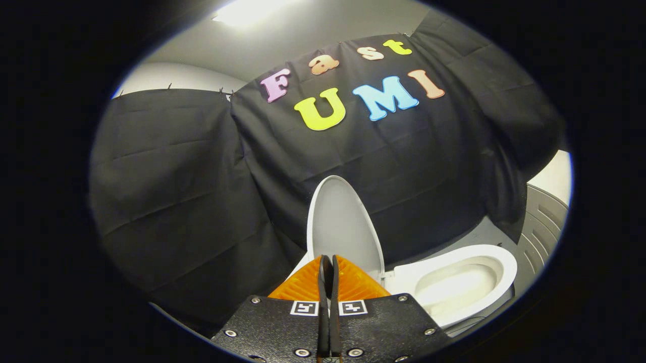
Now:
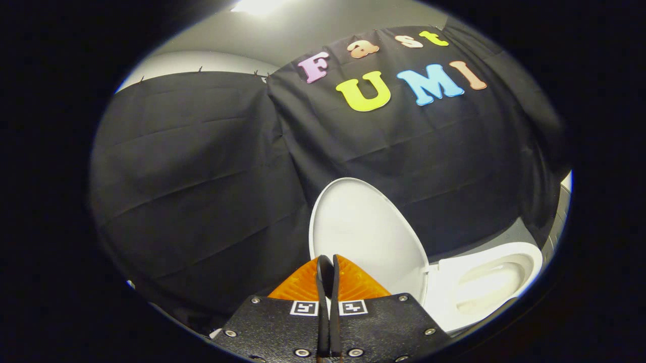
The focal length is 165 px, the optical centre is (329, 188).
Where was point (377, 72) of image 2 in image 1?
[334, 89]
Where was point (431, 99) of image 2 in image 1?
[384, 113]
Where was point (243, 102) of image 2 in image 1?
[208, 123]
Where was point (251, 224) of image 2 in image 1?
[220, 243]
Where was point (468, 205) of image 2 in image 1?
[427, 212]
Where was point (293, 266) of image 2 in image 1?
[265, 280]
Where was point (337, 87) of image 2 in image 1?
[295, 107]
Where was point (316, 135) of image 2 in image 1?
[275, 155]
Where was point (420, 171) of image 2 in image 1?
[375, 184]
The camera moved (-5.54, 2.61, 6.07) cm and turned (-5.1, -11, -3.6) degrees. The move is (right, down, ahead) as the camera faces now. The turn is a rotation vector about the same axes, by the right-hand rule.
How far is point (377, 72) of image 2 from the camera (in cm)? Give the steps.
Match in image 1: (334, 89)
Lens distortion: too large to triangulate
Depth: about 74.4 cm
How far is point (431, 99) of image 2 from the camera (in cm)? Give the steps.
Match in image 1: (384, 113)
Lens distortion: too large to triangulate
Depth: about 68.2 cm
